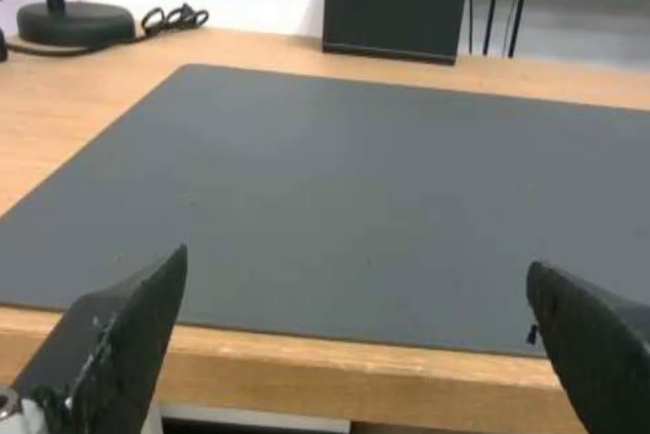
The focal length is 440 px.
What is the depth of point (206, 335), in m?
0.210
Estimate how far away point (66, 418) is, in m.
0.077
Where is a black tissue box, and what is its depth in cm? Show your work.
Location: (383, 12)
Endpoints: (324, 4), (462, 18)
Size in the image = sqrt((462 - 324)^2 + (18 - 4)^2) = 139 px
Real size ≈ 20.3 cm
Depth = focal length * real size / size in the image = 440 * 20.3 / 139 = 64.3 cm
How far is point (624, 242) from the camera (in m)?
0.290
